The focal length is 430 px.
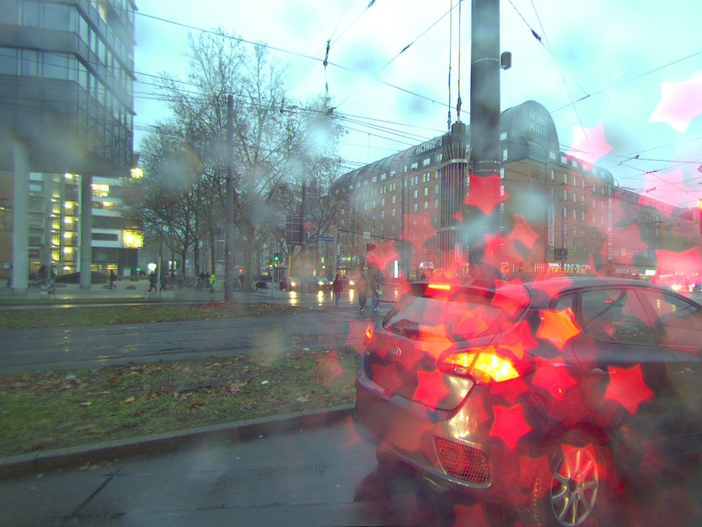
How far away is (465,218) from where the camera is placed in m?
6.03

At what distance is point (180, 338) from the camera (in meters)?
10.2

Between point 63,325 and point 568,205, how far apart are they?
77052 millimetres

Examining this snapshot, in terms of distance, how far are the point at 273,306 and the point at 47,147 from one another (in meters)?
25.7

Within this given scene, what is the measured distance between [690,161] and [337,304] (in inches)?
590

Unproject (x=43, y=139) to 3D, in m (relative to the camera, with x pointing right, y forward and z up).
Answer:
(-21.04, 31.00, 8.13)

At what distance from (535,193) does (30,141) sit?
6257 centimetres

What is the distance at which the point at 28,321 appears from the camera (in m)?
13.5

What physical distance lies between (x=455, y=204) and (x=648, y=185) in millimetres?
7370

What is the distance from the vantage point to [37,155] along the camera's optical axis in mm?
35299

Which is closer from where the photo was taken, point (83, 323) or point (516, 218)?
point (83, 323)

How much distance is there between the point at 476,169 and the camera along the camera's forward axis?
6163 mm

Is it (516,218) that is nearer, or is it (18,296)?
(18,296)

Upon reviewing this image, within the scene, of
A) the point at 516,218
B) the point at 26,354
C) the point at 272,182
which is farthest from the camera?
the point at 516,218

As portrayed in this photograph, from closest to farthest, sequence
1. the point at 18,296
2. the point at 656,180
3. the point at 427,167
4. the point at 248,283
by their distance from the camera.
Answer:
1. the point at 427,167
2. the point at 656,180
3. the point at 18,296
4. the point at 248,283

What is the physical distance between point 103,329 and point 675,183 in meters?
14.9

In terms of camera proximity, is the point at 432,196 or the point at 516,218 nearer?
the point at 432,196

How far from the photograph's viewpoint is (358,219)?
21.4 metres

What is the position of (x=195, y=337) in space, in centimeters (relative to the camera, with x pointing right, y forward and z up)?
(-364, 1042, -169)

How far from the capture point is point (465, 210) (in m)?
6.07

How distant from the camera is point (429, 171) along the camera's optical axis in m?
6.18

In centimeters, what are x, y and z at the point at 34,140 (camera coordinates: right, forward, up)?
(-2166, 3110, 811)

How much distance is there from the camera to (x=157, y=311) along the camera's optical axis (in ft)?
54.4
